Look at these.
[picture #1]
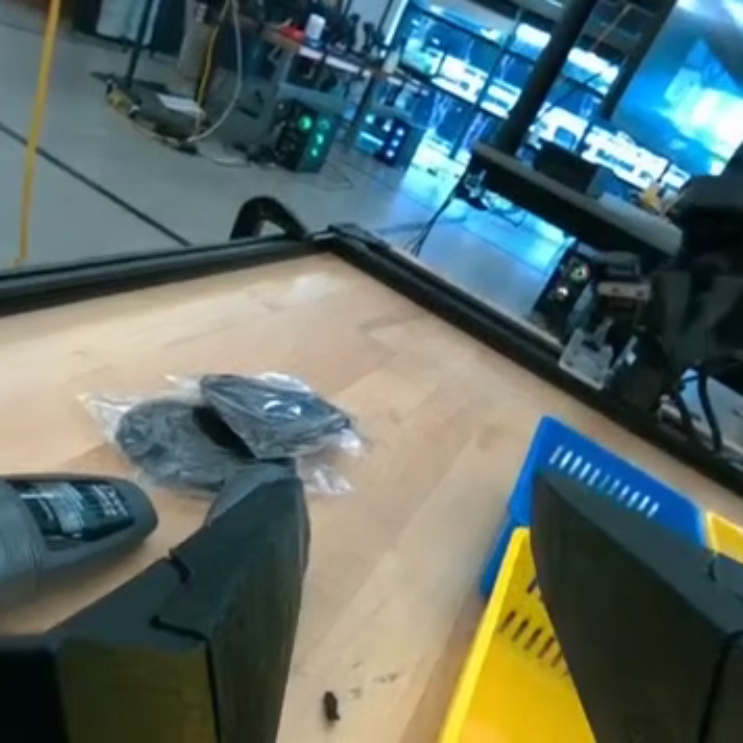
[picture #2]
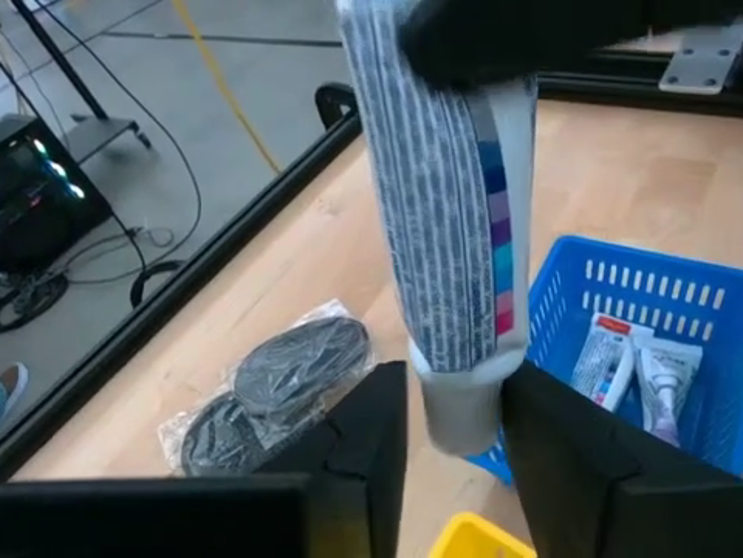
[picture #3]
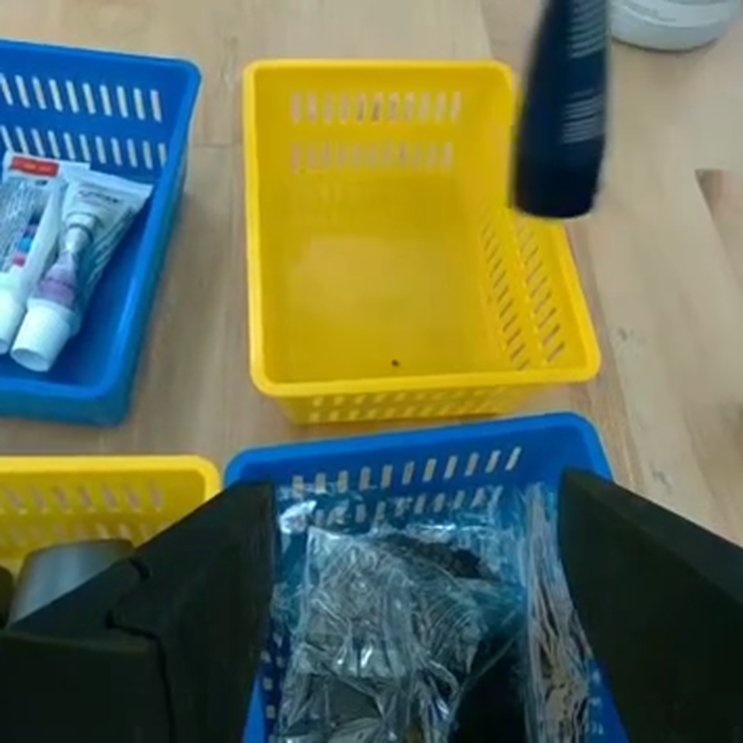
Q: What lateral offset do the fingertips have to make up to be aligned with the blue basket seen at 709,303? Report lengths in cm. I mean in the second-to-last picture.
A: I'd say 16.3 cm right.
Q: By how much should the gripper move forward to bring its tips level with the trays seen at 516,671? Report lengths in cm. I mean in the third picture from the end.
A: Around 14.9 cm forward.
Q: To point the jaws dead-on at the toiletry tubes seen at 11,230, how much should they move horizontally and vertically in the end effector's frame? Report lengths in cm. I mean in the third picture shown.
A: Move the gripper 14.8 cm left and 1.7 cm up.
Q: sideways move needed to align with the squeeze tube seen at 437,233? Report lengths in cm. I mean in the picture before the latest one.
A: Approximately 0.5 cm left.
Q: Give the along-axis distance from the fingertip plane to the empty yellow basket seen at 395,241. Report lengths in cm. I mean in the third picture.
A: 21.5 cm.
